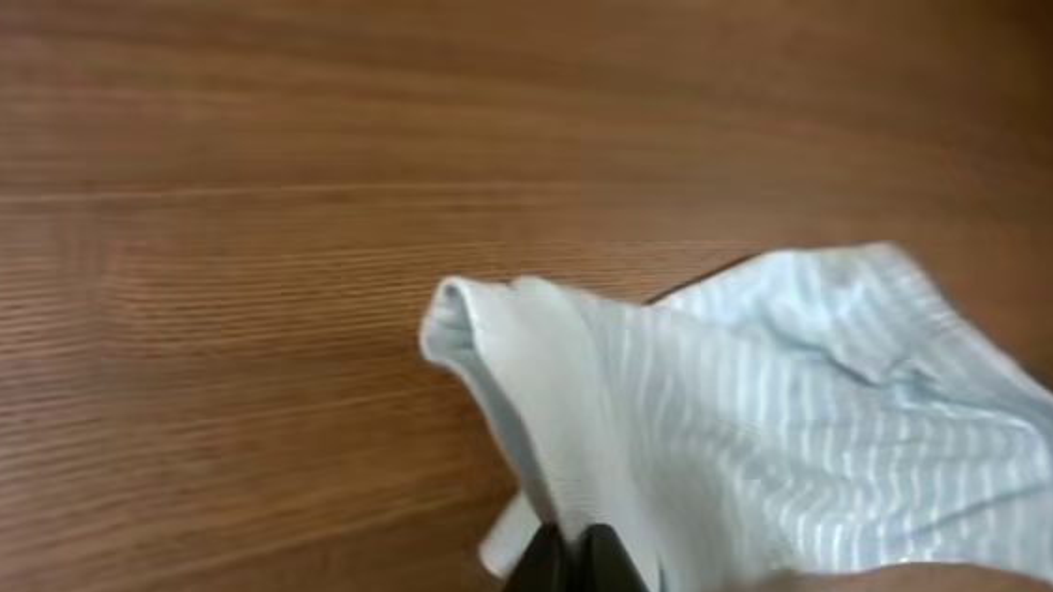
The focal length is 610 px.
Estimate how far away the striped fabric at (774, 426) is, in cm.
27.3
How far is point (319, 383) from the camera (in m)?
0.187
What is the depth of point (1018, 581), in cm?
35.4
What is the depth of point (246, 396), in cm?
17.7
